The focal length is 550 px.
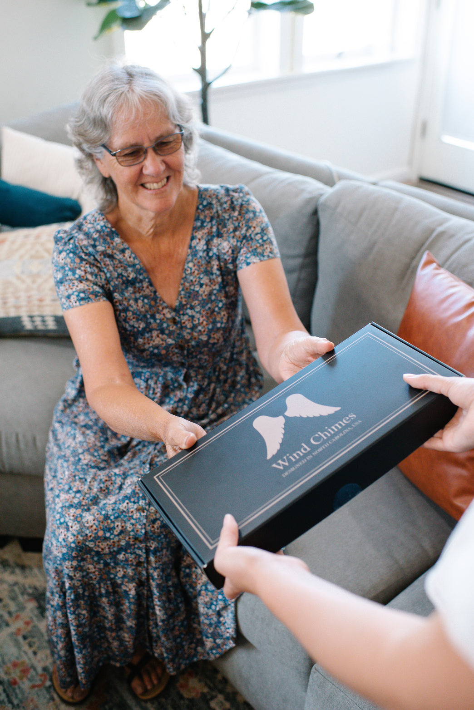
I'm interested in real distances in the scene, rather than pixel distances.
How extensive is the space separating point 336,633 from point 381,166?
4272mm

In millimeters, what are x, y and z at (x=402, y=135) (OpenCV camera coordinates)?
(1275, -1699, 4230)

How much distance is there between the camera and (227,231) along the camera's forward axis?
1.33m

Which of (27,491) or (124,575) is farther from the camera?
(27,491)

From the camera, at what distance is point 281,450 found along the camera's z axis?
802 millimetres

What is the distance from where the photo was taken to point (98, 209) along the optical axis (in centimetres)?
134

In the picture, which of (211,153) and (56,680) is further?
(211,153)

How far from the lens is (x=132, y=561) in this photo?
1133 mm

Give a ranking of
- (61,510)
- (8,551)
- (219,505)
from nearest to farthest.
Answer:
(219,505) < (61,510) < (8,551)

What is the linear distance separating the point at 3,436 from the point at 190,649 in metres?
0.75

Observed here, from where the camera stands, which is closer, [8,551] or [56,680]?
[56,680]

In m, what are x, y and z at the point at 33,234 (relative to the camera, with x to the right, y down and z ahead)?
(-0.66, -0.39, 1.78)

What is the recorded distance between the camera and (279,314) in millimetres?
1256

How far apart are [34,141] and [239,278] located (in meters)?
1.19

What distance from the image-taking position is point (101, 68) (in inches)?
48.9

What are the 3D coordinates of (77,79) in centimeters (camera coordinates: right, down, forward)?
(-81, -141, 280)

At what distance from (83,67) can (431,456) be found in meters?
2.63

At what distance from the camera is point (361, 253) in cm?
138

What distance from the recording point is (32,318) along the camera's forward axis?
5.56 feet

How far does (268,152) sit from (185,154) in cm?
66

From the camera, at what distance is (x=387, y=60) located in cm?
379

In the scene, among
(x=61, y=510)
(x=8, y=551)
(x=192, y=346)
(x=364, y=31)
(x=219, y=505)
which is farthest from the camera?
(x=364, y=31)

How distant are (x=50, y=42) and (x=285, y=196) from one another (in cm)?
182
